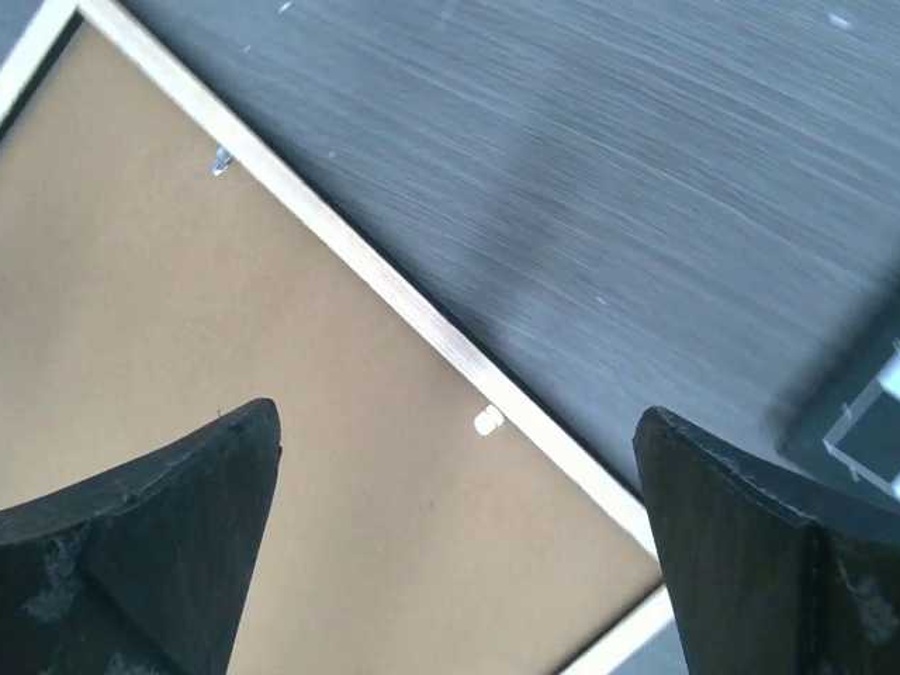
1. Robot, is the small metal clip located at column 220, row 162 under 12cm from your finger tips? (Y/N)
N
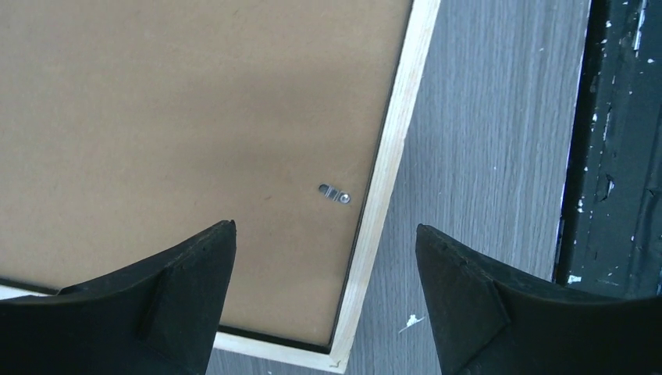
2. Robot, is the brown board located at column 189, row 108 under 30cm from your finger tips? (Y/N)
Y
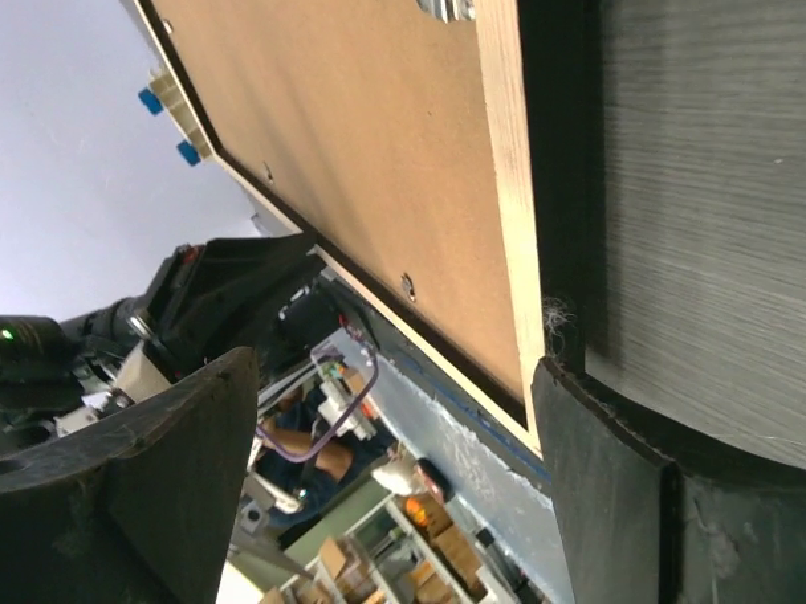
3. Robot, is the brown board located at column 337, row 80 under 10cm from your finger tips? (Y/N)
N
